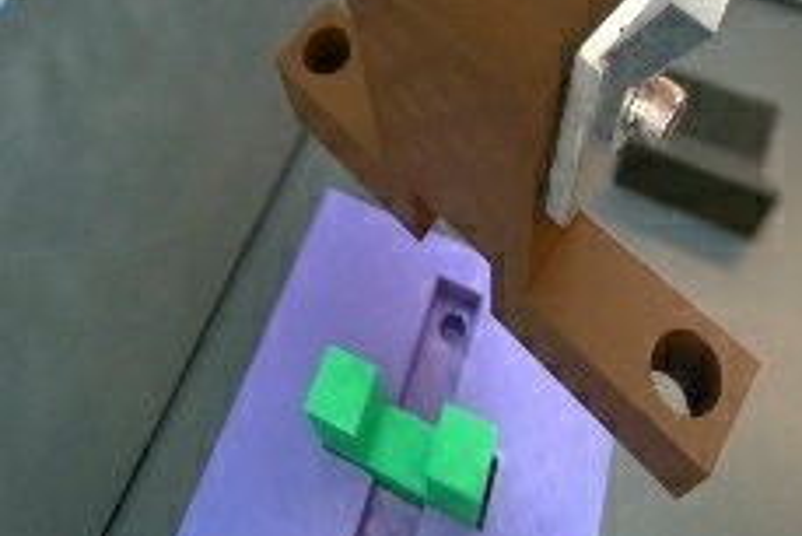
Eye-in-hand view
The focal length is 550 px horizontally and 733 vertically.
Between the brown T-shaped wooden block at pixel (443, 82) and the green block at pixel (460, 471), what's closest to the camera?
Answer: brown T-shaped wooden block
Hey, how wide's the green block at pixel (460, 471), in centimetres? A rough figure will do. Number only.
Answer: 3
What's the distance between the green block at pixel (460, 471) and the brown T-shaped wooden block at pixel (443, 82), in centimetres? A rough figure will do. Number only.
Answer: 19
